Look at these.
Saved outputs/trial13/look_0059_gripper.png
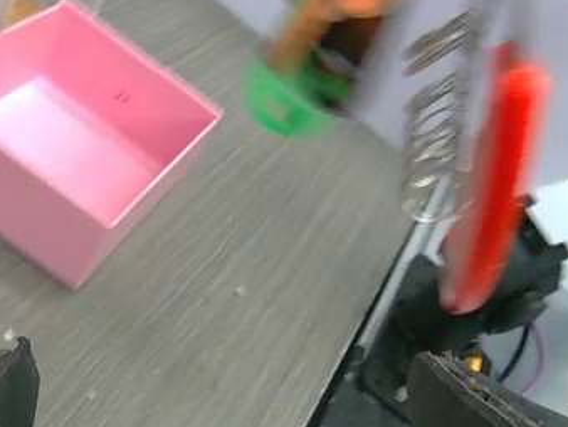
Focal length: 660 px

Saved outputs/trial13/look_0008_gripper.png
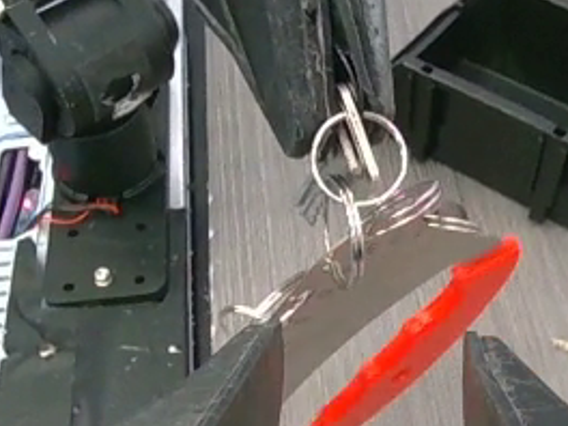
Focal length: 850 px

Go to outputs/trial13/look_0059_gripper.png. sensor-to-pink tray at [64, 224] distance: 15.7 inches.
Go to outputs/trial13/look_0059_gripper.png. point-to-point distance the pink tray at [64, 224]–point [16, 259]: 2.1 inches.
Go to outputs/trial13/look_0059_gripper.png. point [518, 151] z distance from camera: 4.1 inches.
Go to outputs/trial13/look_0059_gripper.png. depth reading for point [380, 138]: 31.4 inches.
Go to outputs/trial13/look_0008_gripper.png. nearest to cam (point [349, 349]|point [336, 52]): Point [336, 52].
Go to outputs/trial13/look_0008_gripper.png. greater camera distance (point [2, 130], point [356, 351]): Point [2, 130].
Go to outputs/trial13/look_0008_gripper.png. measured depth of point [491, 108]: 18.7 inches.
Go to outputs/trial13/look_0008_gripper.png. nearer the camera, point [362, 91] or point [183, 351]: Point [362, 91].
